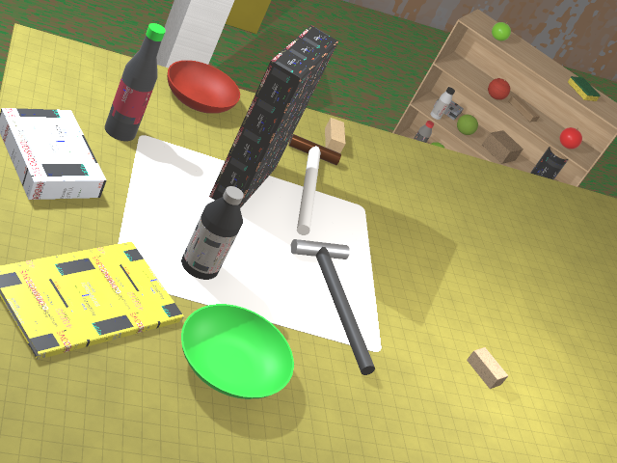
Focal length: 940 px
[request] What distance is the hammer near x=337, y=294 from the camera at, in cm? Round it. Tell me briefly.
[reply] The range from the camera to the hammer near x=337, y=294 is 165 cm.
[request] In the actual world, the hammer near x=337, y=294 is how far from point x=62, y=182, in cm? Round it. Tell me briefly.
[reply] The distance separating the hammer near x=337, y=294 and point x=62, y=182 is roughly 50 cm.
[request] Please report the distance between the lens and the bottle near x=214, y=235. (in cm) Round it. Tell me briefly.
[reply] The bottle near x=214, y=235 lies at roughly 151 cm from the camera.
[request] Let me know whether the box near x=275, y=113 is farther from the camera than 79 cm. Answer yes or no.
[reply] Yes.
